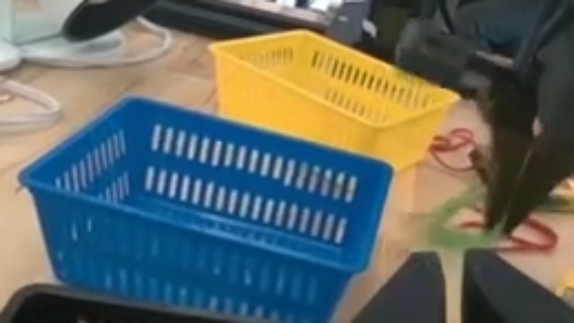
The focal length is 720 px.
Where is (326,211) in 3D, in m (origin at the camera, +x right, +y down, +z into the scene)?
(0.024, 0.028, 0.403)

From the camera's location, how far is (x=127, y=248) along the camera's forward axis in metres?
0.322

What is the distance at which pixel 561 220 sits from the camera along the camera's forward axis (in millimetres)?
490

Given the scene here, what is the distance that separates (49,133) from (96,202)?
0.624ft

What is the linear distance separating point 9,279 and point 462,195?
0.294m

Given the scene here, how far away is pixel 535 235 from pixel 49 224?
302 mm

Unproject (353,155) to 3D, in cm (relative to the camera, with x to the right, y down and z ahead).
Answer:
(3.8, -0.3, 39.2)

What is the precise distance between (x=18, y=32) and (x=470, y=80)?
1.230 feet

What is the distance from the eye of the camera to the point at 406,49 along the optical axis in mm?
356

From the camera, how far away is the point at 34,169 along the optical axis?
32.6cm

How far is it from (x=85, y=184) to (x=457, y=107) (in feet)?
1.303

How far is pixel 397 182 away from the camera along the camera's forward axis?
50.4 cm

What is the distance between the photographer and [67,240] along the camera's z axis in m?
0.327

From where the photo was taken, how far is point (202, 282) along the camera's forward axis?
32.0 cm

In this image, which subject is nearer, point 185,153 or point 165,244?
point 165,244

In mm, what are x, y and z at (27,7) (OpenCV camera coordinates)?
(-203, -123, 607)

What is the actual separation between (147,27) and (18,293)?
481mm

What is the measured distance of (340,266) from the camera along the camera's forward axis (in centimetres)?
29.5

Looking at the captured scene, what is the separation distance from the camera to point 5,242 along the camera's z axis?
1.227ft
